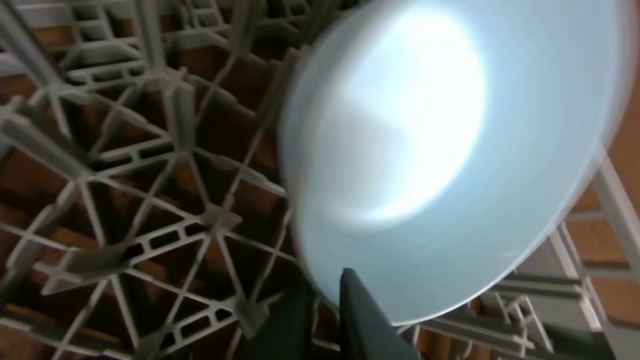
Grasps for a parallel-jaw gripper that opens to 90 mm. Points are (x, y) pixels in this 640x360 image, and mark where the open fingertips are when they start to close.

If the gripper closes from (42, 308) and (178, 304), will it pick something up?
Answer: No

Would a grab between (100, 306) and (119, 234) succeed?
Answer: No

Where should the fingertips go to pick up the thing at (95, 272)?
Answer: [[77, 304], [100, 231]]

